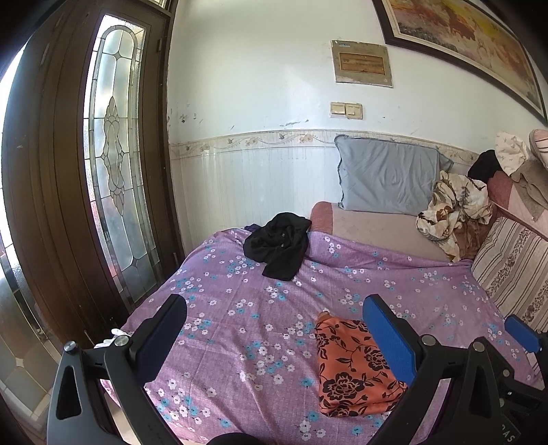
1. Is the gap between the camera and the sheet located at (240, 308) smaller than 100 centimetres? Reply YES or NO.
YES.
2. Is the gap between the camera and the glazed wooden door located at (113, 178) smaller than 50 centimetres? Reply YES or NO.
NO.
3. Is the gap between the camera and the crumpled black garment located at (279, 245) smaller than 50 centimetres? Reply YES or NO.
NO.
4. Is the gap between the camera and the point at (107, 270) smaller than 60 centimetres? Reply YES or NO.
NO.
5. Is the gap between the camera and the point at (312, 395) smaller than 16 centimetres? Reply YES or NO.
NO.
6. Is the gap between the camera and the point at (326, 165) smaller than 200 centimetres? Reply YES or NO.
YES.
